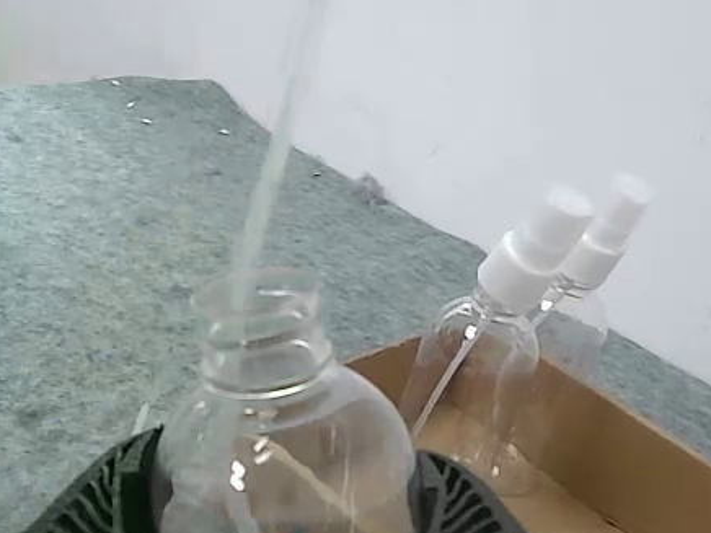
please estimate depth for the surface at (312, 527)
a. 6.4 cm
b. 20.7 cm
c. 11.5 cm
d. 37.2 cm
c
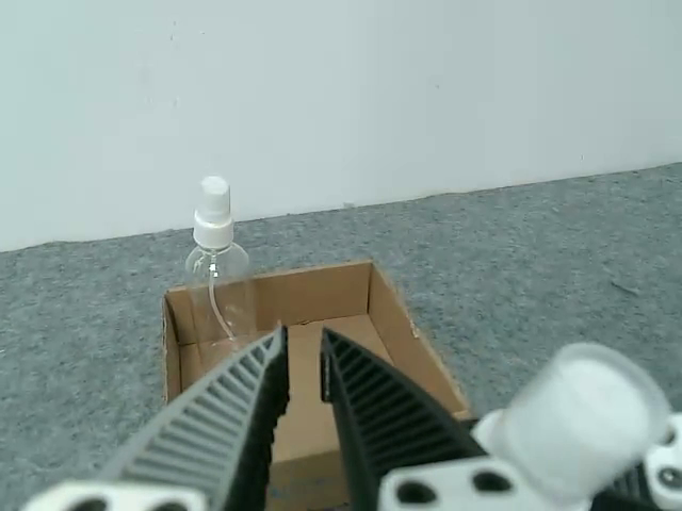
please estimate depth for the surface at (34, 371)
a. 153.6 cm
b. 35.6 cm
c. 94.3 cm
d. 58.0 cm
b
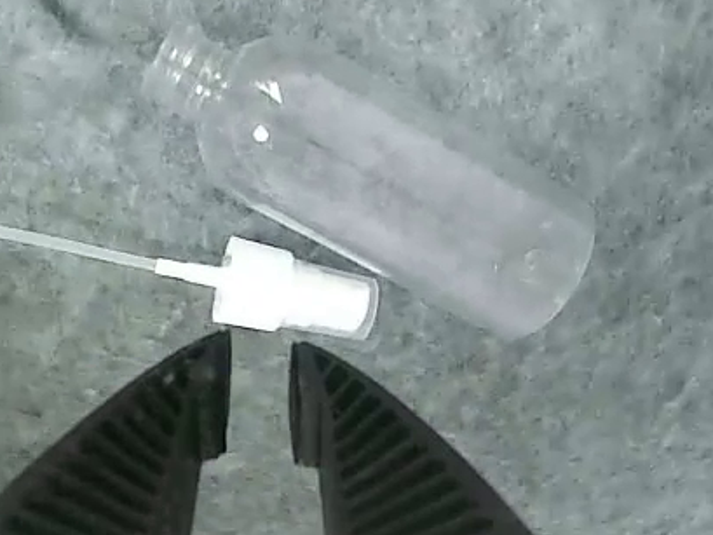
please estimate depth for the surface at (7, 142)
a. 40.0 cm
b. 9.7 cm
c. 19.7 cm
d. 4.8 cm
c
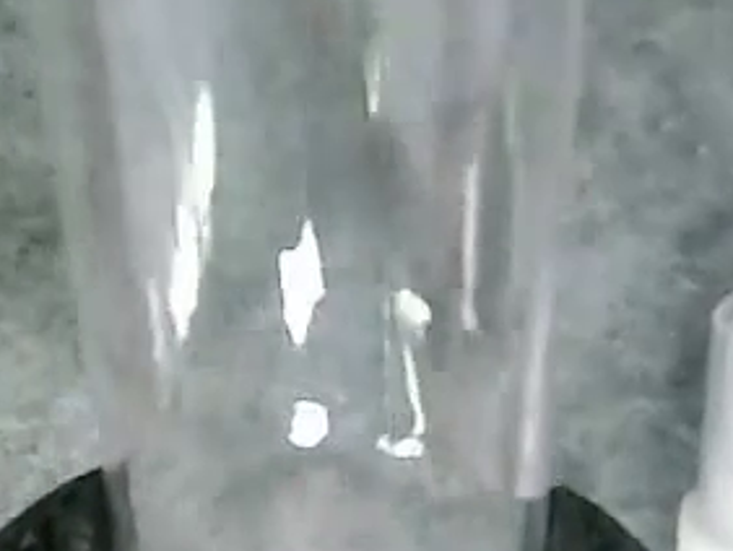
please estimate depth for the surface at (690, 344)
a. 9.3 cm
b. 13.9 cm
b
